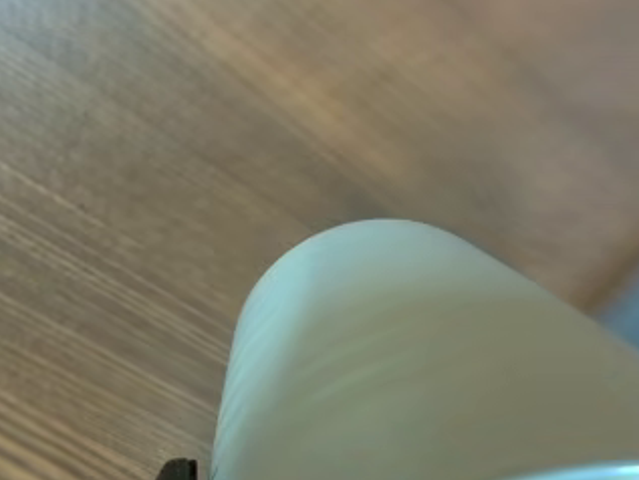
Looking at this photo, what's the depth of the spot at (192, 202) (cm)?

18.8

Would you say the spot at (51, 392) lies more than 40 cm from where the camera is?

no

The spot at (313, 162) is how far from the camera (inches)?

7.5

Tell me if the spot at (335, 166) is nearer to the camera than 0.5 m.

yes

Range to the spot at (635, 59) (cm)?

20.2

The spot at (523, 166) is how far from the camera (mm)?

204

